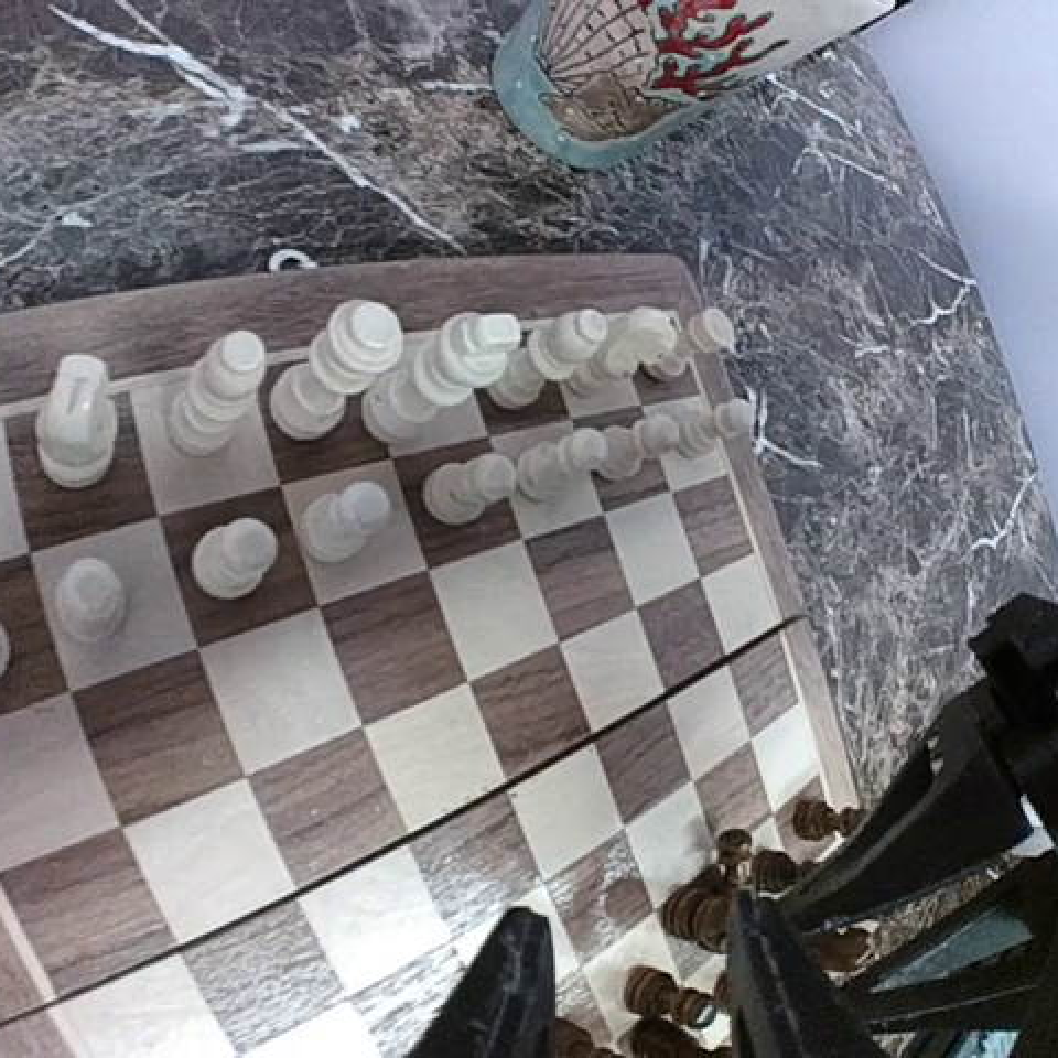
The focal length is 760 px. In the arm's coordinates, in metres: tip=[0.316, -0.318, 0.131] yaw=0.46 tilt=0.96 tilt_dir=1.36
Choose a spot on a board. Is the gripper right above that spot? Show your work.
Board: at (162, 787)
Where the gripper would land: (375, 850)
Error right in the image ≈ -0.051 m
Error up in the image ≈ 0.013 m
Image right, in the arm's axes = (cos(yaw), sin(yaw)) = (cos(0.46), sin(0.46)) = (0.896, 0.444)
Image up, in the arm's axes = (-sin(yaw), cos(yaw)) = (-0.444, 0.896)
Move = error right × image right + error up × image up = -0.051 × (0.896, 0.444) + 0.013 × (-0.444, 0.896) = (-0.051, -0.011) m
Target = tip + move = (0.316, -0.318) + (-0.051, -0.011) = (0.265, -0.329) m
Length of the move = √((-0.051)² + (-0.011)²) = 0.052 m
Lined up (within 0.02 m)? 0.052 ≥ 0.02, so no
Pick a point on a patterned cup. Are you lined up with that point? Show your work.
Patterned cup: at (596, 78)
Where the gripper would land: (375, 850)
Error right in the image ≈ 0.043 m
Error up in the image ≈ 0.247 m
Image right, in the arm's axes = (cos(yaw), sin(yaw)) = (cos(0.46), sin(0.46)) = (0.896, 0.444)
Image up, in the arm's axes = (-sin(yaw), cos(yaw)) = (-0.444, 0.896)
Move = error right × image right + error up × image up = 0.043 × (0.896, 0.444) + 0.247 × (-0.444, 0.896) = (-0.071, 0.240) m
Target = tip + move = (0.316, -0.318) + (-0.071, 0.240) = (0.245, -0.078) m
Length of the move = √((-0.071)² + 0.240²) = 0.250 m
Lined up (within 0.02 m)? 0.250 ≥ 0.02, so no
